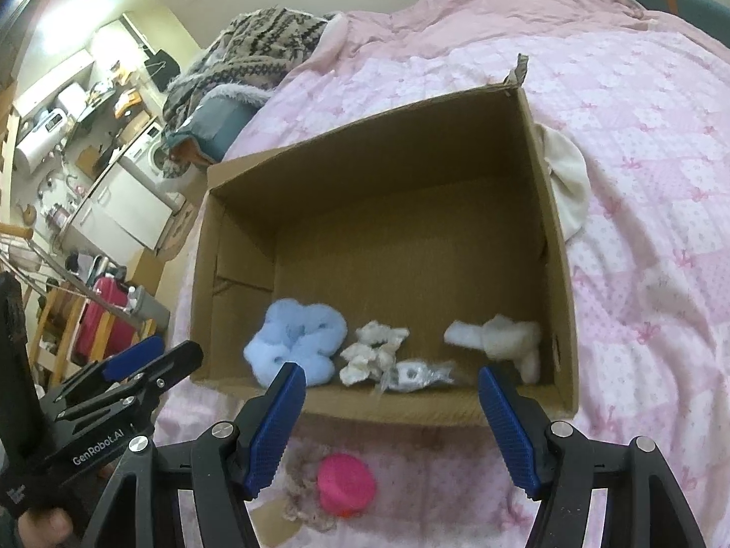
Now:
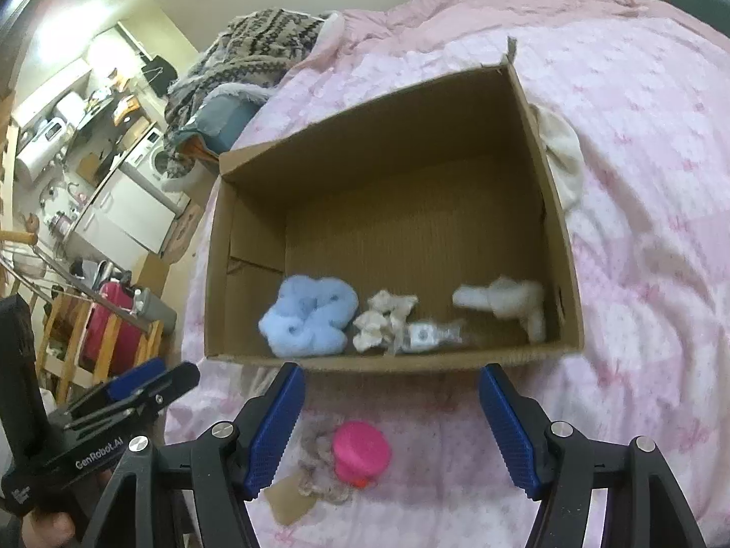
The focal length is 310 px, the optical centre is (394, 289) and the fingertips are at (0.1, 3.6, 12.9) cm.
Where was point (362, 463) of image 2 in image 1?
[347, 493]
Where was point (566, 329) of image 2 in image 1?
[561, 377]
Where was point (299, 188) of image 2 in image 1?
[290, 205]
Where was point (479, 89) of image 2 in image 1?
[483, 108]
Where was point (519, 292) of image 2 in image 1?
[515, 333]
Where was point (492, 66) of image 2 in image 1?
[499, 84]
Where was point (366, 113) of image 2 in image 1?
[363, 128]
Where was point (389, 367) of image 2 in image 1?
[376, 404]
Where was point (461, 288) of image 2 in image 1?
[454, 324]
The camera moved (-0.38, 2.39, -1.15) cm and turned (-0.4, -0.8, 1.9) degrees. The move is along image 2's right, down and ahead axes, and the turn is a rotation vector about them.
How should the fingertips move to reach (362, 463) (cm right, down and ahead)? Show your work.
In image 1: (347, 493)
Lens distortion: too large to triangulate
Estimated depth ≈ 19.1 cm
Right of the camera ≈ -2.2 cm
Down from the camera ≈ 12.1 cm
Offset = (right, down, depth) - fingertips = (-2.2, 12.1, 19.1) - (0.1, 3.6, 12.9) = (-2.3, 8.5, 6.2) cm
Is that point where the fingertips would close? no
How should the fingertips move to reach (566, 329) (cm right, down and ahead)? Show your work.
In image 1: (561, 377)
Lens distortion: too large to triangulate
Estimated depth ≈ 15.7 cm
Right of the camera ≈ 9.9 cm
Down from the camera ≈ 2.3 cm
Offset = (right, down, depth) - fingertips = (9.9, 2.3, 15.7) - (0.1, 3.6, 12.9) = (9.8, -1.3, 2.8) cm
Is that point where the fingertips would close? no
